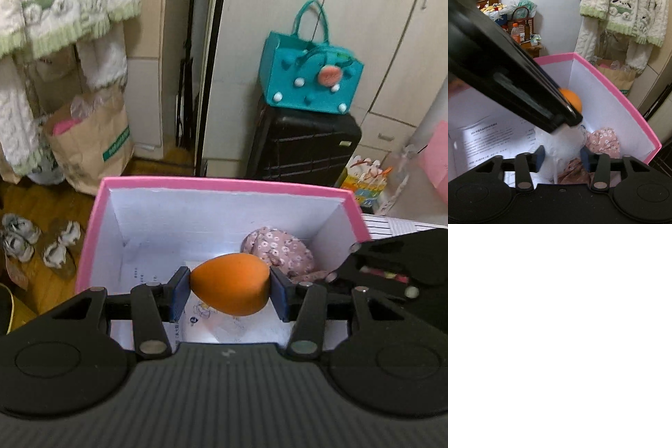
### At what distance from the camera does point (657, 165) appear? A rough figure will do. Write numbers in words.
Fifty-four centimetres.

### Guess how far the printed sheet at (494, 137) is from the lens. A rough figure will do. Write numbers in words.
Twenty-one centimetres.

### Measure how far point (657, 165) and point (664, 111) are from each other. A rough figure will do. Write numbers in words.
Thirty-six centimetres.

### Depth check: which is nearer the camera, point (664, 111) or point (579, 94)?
Point (579, 94).

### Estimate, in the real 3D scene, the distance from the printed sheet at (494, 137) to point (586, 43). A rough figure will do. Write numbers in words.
Sixty-six centimetres.

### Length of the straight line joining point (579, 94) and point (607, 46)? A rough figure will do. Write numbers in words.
One hundred seven centimetres.

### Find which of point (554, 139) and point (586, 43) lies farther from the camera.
Point (586, 43).

